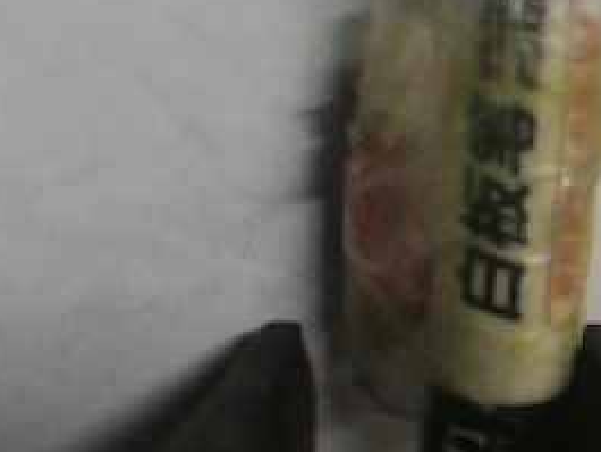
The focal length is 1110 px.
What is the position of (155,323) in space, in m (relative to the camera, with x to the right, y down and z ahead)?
(-0.015, 0.010, 0.122)

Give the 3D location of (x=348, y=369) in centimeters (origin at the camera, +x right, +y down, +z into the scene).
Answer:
(0.6, 1.6, 13.1)

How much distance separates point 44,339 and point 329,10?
0.044 metres

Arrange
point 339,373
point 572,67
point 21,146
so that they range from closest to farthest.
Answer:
point 572,67
point 21,146
point 339,373

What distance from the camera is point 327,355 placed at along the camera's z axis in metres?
0.130

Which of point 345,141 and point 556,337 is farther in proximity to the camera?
point 345,141

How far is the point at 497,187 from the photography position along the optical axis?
9.0cm

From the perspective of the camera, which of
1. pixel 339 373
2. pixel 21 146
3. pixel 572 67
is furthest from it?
pixel 339 373

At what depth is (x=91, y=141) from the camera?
11.2 centimetres

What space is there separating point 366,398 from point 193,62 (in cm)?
4.6

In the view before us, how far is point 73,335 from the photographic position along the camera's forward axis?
120 millimetres

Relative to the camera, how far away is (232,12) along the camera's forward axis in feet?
0.364

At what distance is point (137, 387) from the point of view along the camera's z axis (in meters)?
0.124

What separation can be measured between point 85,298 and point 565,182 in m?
0.053

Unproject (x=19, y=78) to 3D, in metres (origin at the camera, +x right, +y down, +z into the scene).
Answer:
(-0.026, -0.014, 0.109)

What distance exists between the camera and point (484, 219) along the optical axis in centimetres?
9.2

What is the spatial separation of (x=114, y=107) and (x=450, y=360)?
0.041m

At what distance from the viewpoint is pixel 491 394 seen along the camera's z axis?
9.6 cm

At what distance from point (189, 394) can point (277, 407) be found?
3.1 cm

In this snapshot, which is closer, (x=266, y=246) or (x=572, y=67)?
(x=572, y=67)

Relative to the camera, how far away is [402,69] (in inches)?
3.73

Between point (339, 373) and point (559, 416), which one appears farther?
point (339, 373)

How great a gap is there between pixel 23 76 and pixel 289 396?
0.039 metres
